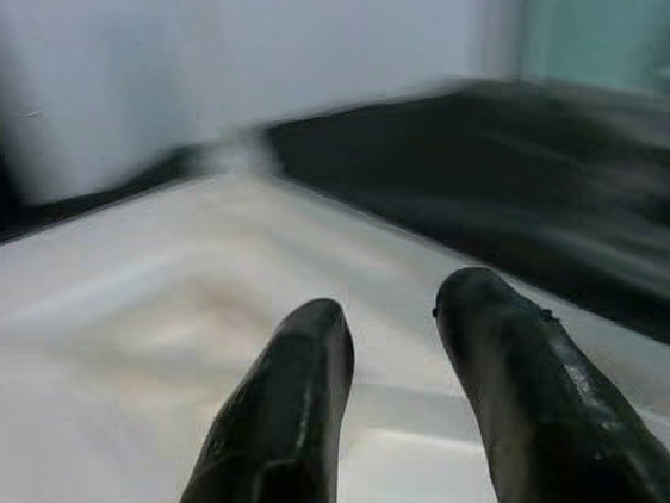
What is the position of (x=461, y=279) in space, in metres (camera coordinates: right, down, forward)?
(0.025, 0.005, 0.094)

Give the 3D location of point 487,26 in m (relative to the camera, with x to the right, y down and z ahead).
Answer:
(0.286, -0.424, 0.896)

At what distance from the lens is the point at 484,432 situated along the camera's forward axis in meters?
0.08

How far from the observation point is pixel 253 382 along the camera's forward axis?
0.07 metres

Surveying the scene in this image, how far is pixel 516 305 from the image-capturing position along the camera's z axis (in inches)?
3.02

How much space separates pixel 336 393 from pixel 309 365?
0.037 feet

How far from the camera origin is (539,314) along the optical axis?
0.07m

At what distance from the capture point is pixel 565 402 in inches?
2.35

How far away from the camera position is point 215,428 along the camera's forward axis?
0.07 meters

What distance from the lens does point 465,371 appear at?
0.09 meters

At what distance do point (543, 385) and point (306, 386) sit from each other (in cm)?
3.1

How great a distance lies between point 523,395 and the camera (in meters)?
0.06

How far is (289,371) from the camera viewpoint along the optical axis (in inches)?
2.72

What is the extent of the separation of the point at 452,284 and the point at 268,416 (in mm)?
49

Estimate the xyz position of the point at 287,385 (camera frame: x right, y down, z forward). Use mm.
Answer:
(-6, 18, 66)
